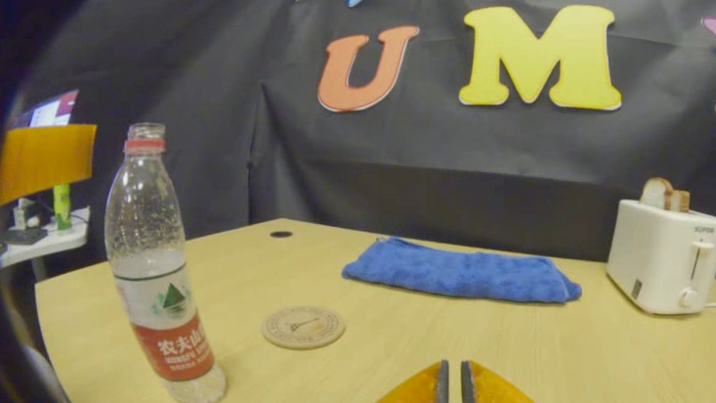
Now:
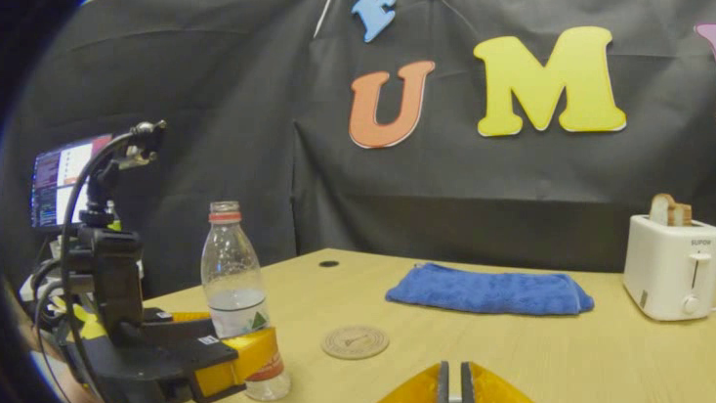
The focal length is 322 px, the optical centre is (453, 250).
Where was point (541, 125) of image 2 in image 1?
[529, 97]
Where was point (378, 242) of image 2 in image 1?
[338, 213]
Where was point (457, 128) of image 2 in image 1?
[436, 95]
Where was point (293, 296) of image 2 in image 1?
[234, 270]
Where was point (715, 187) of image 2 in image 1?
[707, 180]
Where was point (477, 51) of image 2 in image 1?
[467, 18]
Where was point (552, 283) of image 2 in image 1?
[533, 267]
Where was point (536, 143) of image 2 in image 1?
[522, 116]
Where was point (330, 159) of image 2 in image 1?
[294, 122]
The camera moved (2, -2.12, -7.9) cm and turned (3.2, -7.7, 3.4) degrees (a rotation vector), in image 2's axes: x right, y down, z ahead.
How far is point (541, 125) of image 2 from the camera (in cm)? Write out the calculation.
Match in image 1: (529, 97)
Lens distortion: too large to triangulate
Depth by eye ≈ 71.9 cm
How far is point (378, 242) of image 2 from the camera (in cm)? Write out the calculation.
Match in image 1: (338, 213)
Lens distortion: too large to triangulate
Depth by eye ≈ 107.1 cm
